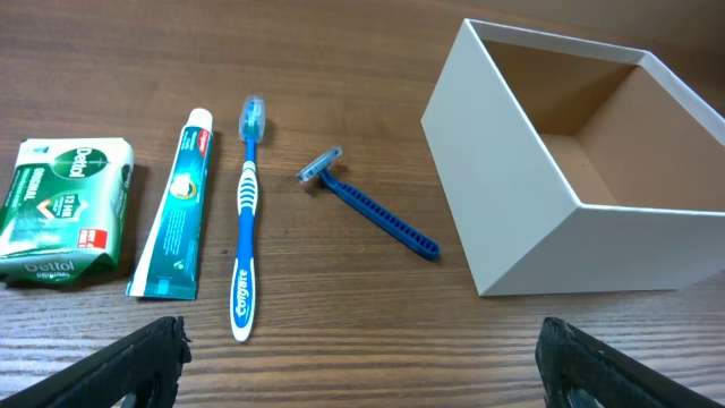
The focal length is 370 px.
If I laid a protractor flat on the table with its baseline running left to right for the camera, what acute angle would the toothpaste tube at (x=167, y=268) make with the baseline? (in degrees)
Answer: 82
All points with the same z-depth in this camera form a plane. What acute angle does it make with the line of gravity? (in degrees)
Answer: 50
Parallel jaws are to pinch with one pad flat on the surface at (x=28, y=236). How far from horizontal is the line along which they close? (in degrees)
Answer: 85
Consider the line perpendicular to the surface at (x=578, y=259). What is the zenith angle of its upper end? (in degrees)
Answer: 89
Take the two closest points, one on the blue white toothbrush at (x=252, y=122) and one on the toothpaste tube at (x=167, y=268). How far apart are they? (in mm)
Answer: 18
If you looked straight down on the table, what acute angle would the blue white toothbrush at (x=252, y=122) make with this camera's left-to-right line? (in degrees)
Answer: 81
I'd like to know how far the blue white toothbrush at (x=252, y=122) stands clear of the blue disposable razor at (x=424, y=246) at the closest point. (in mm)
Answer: 28
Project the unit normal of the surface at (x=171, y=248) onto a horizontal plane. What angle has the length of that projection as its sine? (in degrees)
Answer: 9
